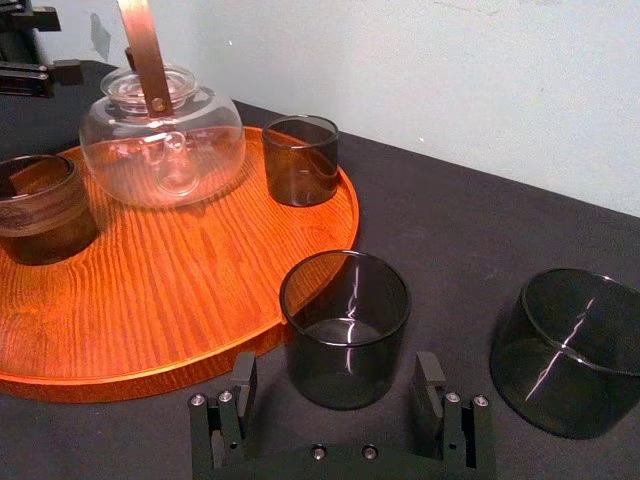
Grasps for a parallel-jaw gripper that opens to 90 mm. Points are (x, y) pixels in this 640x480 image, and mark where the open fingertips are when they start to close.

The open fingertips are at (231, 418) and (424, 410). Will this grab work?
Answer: No

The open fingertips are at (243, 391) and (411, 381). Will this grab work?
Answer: No

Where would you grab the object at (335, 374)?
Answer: [[263, 324], [423, 334]]

